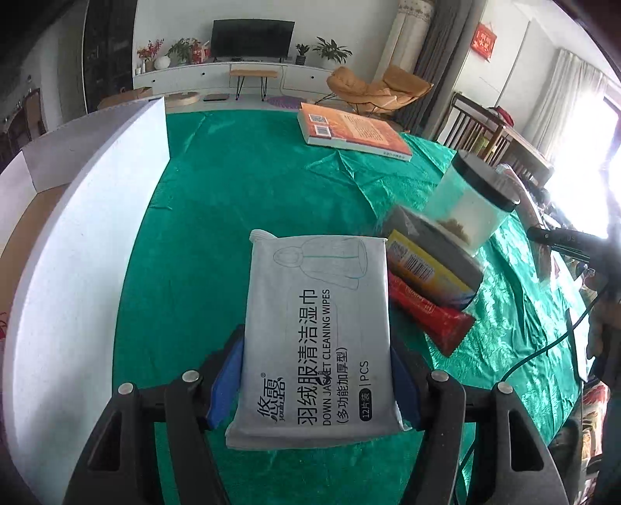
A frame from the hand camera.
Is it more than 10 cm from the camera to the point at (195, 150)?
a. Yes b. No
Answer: a.
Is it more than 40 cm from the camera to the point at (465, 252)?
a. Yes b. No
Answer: b.
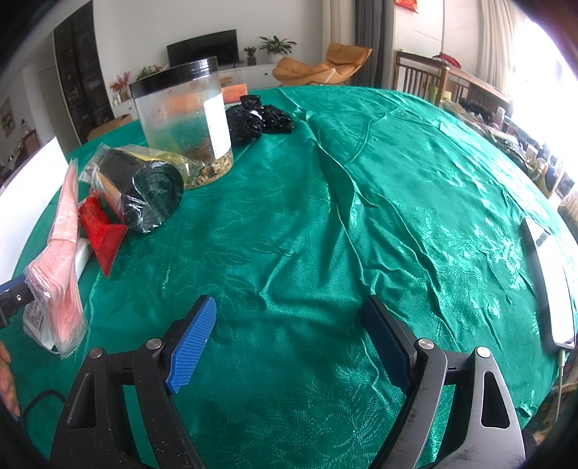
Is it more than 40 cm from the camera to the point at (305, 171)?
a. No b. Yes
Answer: a.
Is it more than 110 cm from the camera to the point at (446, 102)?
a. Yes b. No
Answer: b.
